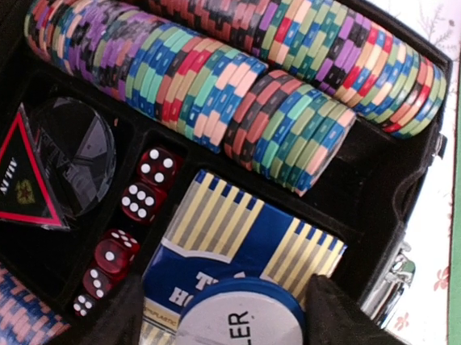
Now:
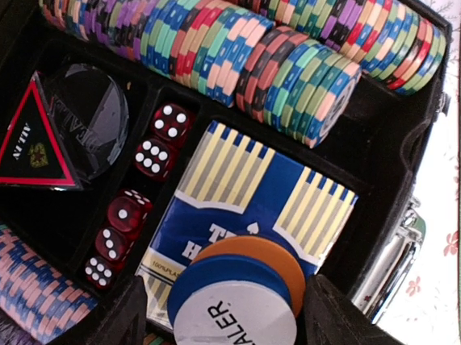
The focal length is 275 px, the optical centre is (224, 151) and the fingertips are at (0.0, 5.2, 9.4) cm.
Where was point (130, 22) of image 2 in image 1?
[114, 63]
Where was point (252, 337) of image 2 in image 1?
out of view
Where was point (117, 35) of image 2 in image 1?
[102, 75]
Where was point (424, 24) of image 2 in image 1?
[424, 65]
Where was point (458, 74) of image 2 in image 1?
[456, 107]
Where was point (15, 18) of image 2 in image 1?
[1, 46]
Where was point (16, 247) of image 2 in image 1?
[5, 281]
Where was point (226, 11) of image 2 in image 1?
[215, 55]
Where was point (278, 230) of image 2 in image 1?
[265, 278]
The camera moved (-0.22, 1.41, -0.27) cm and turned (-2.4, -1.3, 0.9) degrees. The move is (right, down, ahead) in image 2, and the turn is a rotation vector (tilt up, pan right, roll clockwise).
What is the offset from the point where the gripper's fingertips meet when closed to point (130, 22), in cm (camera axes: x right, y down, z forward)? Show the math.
Match in image 1: (114, 63)
Lens distortion: too large to triangulate
Depth by eye: about 9.3 cm
Right of the camera: about -3.6 cm
Down from the camera: about -4.9 cm
Offset = (right, down, depth) - fingertips = (-3.6, -4.9, 9.3) - (0.0, 5.2, 9.4) = (-3.6, -10.1, -0.1) cm
If I closed now, would that point be between the fingertips? no
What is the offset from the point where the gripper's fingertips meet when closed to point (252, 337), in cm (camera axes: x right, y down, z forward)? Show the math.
Match in image 1: out of view, so can't triangulate
Depth by eye: about 8.5 cm
Right of the camera: about 1.0 cm
Down from the camera: about 6.9 cm
Offset = (right, down, depth) - fingertips = (1.0, 6.9, 8.5) - (0.0, 5.2, 9.4) = (1.0, 1.7, -0.9) cm
If I closed now, would that point be between the fingertips? maybe
